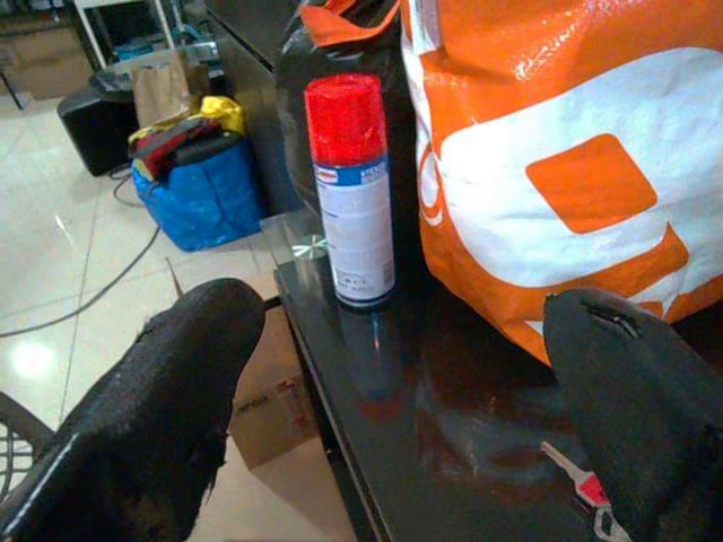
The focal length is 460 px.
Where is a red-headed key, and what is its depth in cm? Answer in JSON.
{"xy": [589, 488], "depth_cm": 28.6}
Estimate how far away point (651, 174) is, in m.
0.27
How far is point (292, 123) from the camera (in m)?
0.48
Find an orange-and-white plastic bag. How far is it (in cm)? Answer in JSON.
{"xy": [571, 113], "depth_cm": 25.1}
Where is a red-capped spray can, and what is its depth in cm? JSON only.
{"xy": [345, 107], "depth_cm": 32.7}
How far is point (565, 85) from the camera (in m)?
0.24
